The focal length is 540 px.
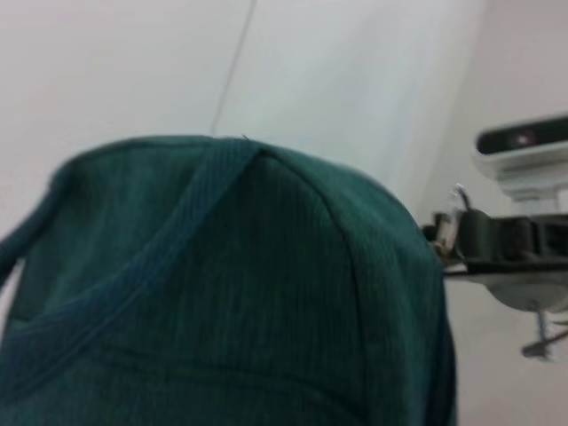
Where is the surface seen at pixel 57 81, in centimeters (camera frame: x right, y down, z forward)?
(-17.9, -10.9, 44.1)

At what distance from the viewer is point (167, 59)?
1.766 ft

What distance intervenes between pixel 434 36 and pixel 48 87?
102.8cm

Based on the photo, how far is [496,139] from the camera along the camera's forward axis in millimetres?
385

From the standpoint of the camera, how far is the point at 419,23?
113.4 cm

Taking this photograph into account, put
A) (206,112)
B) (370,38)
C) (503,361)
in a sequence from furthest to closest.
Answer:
(503,361) → (370,38) → (206,112)

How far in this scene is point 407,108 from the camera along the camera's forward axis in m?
1.239

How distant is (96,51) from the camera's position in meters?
0.464

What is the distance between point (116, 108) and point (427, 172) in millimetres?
1241

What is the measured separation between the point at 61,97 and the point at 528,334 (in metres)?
1.429

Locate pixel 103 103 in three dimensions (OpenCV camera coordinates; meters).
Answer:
(-0.157, -0.101, 0.487)

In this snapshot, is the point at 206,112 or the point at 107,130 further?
the point at 206,112

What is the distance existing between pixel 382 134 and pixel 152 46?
71.4cm

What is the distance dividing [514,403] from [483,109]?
2.780 ft

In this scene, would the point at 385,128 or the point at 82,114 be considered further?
the point at 385,128

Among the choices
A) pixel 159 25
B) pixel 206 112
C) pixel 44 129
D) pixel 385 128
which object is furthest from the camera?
pixel 385 128

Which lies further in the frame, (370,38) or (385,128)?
(385,128)

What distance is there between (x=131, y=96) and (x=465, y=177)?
132.2cm

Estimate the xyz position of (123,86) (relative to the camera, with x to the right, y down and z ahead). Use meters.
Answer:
(-0.143, -0.119, 0.501)

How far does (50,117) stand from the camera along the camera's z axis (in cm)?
44.5

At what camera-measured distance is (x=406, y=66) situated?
114.6 cm

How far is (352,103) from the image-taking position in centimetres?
96.0

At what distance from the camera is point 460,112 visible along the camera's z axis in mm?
1666
